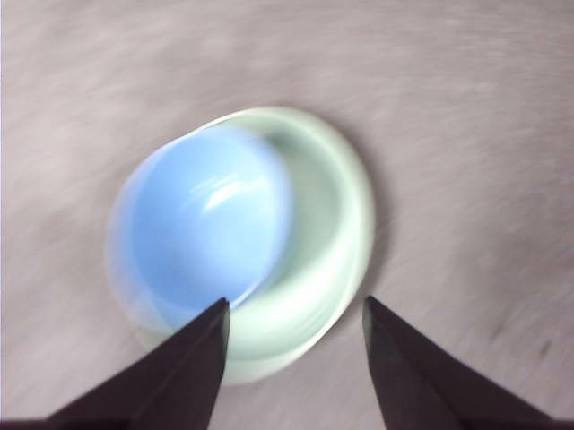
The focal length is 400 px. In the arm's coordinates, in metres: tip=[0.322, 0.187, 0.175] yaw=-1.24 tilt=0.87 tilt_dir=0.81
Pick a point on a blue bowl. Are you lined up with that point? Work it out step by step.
Blue bowl: pixel (200, 226)
Where the gripper would land if lowered straight down: (410, 343)
Error right in the picture ≈ -0.150 m
Error up in the picture ≈ 0.091 m
Picture right, in the arm's axes = (cos(yaw), sin(yaw)) = (cos(-1.24), sin(-1.24)) = (0.325, -0.946)
Picture up, in the arm's axes = (-sin(yaw), cos(yaw)) = (0.946, 0.325)
Move = error right × picture right + error up × picture up = -0.150 × (0.325, -0.946) + 0.091 × (0.946, 0.325) = (0.037, 0.171) m
New position = tip + move = (0.322, 0.187) + (0.037, 0.171) = (0.359, 0.358) m
Distance to move = √(0.037² + 0.171²) = 0.175 m
Lined up (within 0.02 m)? 0.175 ≥ 0.02, so no
